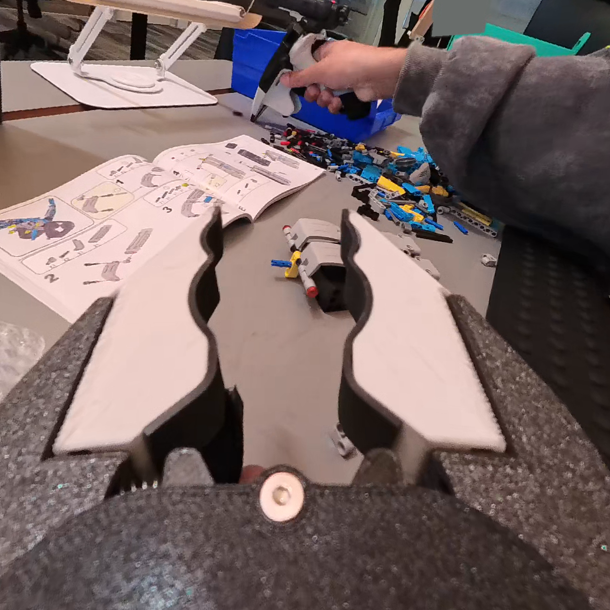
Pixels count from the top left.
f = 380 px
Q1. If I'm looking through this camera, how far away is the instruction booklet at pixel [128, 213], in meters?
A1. The instruction booklet at pixel [128, 213] sits about 0.286 meters away.

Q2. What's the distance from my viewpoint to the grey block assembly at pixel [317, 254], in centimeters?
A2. About 27.3 centimeters.

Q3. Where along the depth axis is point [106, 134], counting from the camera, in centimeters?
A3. It's roughly 38.9 centimeters from the lens.

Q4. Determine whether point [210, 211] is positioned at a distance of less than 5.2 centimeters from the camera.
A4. No.

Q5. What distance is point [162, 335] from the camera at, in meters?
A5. Maybe 0.082 meters.

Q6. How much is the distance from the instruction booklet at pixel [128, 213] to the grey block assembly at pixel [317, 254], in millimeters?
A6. Around 153 millimeters, point to point.

